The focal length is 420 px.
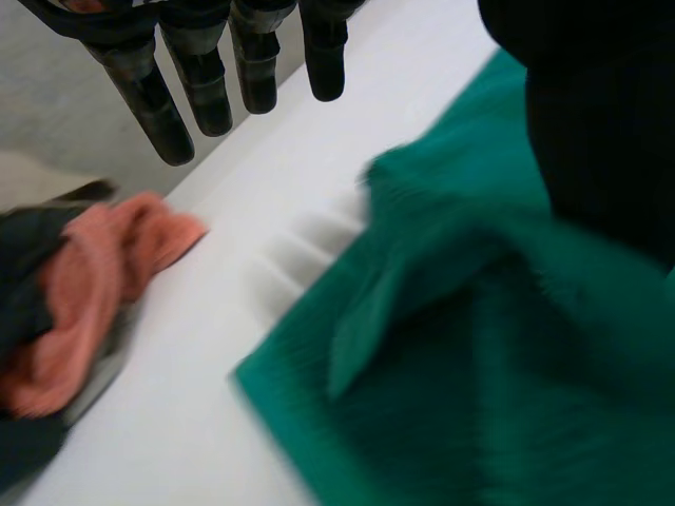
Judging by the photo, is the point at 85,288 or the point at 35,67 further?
the point at 35,67

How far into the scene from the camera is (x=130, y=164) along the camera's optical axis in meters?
0.568

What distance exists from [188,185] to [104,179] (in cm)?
14.1

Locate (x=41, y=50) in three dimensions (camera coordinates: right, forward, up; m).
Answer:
(-0.353, 0.488, 0.246)

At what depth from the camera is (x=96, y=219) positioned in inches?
13.48

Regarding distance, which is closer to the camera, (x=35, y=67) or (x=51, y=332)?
(x=51, y=332)

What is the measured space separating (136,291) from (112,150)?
0.291 m

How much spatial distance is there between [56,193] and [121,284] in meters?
0.120

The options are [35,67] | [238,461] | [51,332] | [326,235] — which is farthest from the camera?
[35,67]

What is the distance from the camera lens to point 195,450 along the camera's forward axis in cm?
19.3

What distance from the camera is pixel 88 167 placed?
0.544 meters

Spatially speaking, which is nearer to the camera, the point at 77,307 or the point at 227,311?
the point at 227,311

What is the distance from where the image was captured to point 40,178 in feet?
1.291

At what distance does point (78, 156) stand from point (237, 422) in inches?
19.62

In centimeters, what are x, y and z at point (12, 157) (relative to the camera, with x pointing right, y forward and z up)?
(-32.6, 41.0, 9.9)

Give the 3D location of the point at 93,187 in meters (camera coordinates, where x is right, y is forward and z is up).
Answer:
(-0.247, 0.414, 0.070)

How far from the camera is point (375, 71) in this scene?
0.386 m

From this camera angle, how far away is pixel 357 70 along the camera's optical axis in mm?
424

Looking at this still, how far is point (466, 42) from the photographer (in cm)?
30.8

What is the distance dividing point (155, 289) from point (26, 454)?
14.0 cm

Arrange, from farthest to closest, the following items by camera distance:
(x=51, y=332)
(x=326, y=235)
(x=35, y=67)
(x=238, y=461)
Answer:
(x=35, y=67) > (x=51, y=332) > (x=326, y=235) > (x=238, y=461)

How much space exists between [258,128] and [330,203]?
296mm

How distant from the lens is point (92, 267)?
313 millimetres
